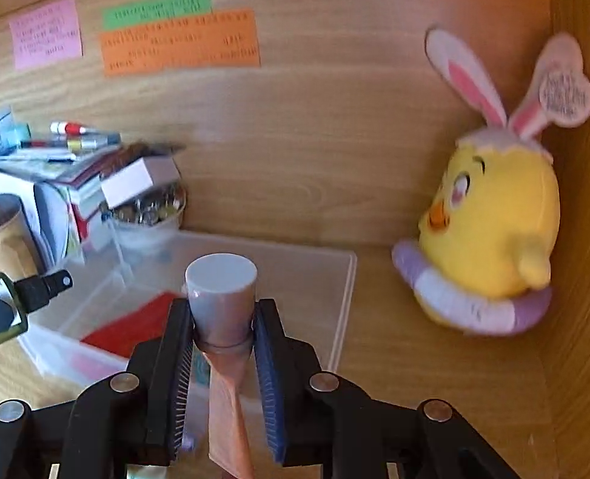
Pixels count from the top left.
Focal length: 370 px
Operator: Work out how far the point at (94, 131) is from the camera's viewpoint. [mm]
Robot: About 439 mm
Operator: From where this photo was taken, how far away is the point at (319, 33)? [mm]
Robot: About 341 mm
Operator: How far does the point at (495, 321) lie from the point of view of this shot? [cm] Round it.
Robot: About 25 cm
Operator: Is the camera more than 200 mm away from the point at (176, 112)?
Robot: Yes
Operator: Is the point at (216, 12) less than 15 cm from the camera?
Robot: No
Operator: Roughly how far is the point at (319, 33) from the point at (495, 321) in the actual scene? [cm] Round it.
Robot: About 31 cm
